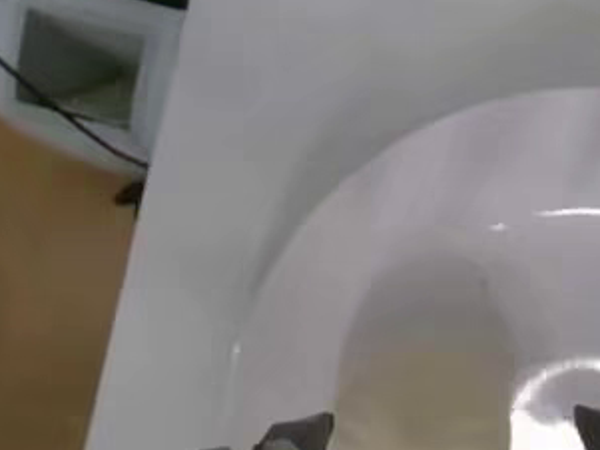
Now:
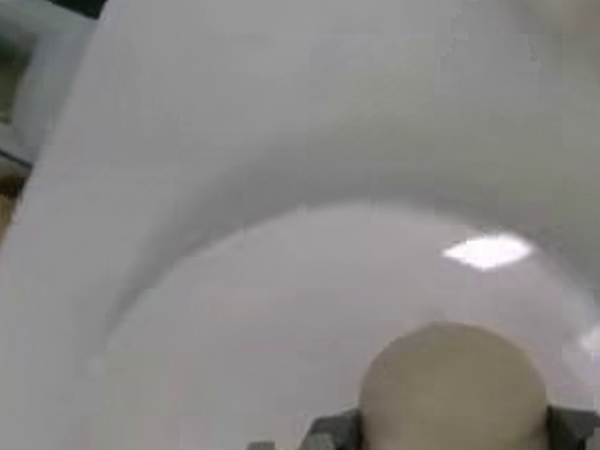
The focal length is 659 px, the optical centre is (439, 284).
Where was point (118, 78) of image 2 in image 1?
[230, 10]
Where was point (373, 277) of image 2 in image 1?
[542, 186]
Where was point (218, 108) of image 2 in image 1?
[340, 24]
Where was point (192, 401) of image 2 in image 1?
[355, 352]
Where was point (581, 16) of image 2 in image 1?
out of view
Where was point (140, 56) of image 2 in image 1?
out of view
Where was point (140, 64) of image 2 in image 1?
out of view
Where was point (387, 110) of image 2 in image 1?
out of view
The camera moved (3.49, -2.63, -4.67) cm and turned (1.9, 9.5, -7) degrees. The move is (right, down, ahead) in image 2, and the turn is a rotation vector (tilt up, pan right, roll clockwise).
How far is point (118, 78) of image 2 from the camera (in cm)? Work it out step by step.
Match in image 1: (230, 10)
Lens distortion: small
With the camera's turn undone = (230, 10) rotated by (-1.9, -9.5, 7) degrees = (143, -13)
Shift in y = -13 − 78 = -91 px
Pixels from centre = -13 − 284 = -297 px
Depth = (focal length × move down − pixels from centre × move ahead) / shift = (659 × (-2.63) − (-297) × (-4.67)) / (-91) = (-1733.17 − 1386.99) / (-91) = -3120.16 / (-91) = 34.3 cm
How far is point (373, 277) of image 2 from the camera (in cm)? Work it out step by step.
Match in image 1: (542, 186)
Lens distortion: small
With the camera's turn undone = (542, 186) rotated by (-1.9, -9.5, 7) degrees = (442, 216)
Shift in x = 442 − 373 = 69 px
Pixels from centre = 442 − 439 = 3 px
Depth = (focal length × move right − pixels from centre × move ahead) / shift = (659 × 3.49 − 3 × (-4.67)) / 69 = (2299.91 − (-14.01)) / 69 = 2313.92 / 69 = 33.5 cm
